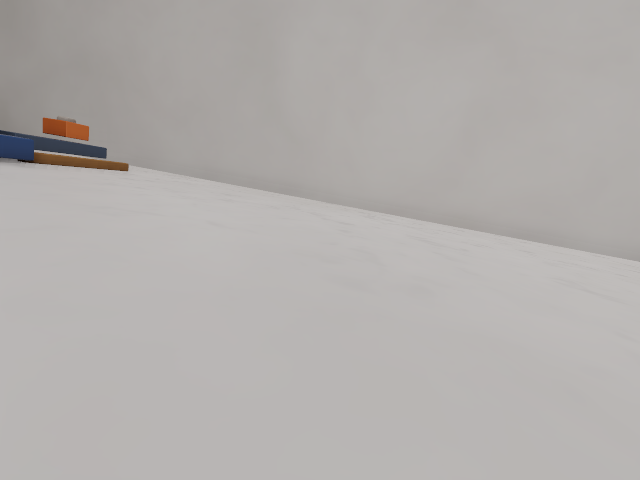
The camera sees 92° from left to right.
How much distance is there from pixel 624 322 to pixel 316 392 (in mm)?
171

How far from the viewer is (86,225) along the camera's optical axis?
150 millimetres

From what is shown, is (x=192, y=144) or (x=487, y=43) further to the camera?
(x=192, y=144)

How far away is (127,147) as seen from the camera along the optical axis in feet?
2.771

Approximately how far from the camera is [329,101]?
2.330 ft

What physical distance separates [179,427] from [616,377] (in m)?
0.116

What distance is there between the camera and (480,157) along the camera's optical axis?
25.94 inches

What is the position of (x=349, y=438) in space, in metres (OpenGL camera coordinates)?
(0.005, -0.033, -0.051)

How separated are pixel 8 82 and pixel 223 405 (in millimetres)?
1328

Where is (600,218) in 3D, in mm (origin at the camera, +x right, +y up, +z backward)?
(573, 44, -627)

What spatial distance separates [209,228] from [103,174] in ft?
1.063

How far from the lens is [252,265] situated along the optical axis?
13.4 centimetres

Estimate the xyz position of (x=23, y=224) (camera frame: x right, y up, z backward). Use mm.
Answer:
(-130, 7, -134)

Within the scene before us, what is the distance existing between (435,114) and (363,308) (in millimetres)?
675

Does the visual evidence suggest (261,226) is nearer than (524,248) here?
Yes

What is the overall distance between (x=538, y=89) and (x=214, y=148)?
2.411 feet

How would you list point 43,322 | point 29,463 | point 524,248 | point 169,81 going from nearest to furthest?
point 29,463 → point 43,322 → point 524,248 → point 169,81

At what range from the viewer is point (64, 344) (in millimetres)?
61

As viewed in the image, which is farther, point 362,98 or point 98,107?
point 98,107

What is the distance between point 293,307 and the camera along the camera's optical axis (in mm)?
98

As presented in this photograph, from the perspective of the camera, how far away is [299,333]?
82mm

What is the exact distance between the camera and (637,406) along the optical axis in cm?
7.6

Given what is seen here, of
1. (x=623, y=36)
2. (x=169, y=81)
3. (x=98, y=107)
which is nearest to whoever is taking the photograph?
(x=623, y=36)
